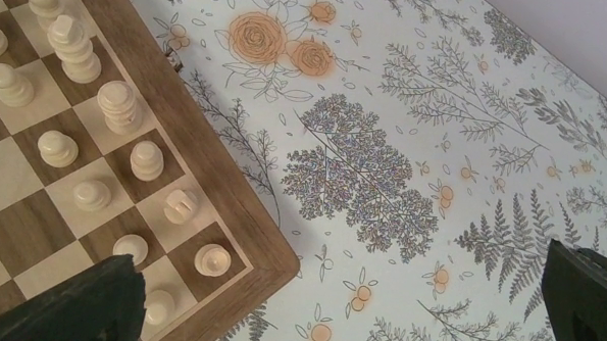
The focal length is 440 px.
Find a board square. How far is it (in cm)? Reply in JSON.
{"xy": [28, 233], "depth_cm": 20.8}
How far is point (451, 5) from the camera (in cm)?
37.3
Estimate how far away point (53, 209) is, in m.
0.214
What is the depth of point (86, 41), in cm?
19.9
